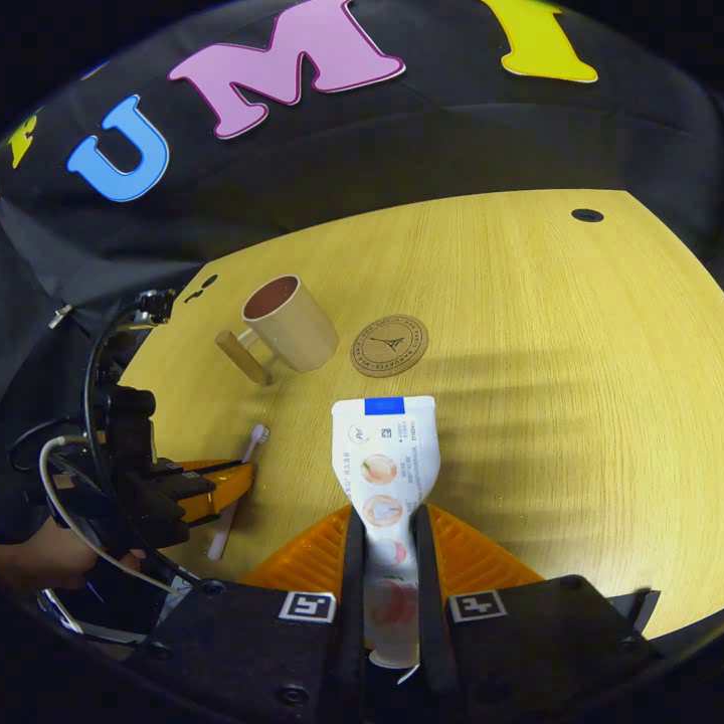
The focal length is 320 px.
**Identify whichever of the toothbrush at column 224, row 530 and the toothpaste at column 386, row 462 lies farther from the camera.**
The toothbrush

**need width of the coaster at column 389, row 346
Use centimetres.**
Approx. 9.4 cm

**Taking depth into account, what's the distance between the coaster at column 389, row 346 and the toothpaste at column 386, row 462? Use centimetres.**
Approx. 24.3 cm

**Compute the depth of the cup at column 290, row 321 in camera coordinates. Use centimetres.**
Approx. 33.9 cm

